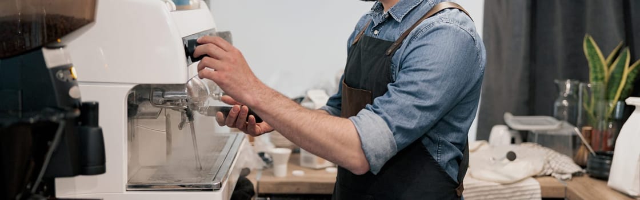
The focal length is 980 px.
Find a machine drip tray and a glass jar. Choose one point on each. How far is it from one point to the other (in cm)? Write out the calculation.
Machine drip tray: at (188, 169), depth: about 215.3 cm
Glass jar: at (566, 101), depth: about 339.3 cm
Difference in the image plane: about 115.5 cm
Depth difference = 339.3 - 215.3 = 124.0 cm
Total distance = sqrt(difference in the image plane^2 + depth difference^2) = sqrt(115.5^2 + 124.0^2) = 169.5 cm
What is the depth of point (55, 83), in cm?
177.3
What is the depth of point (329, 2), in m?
3.563
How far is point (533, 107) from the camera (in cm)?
357.1
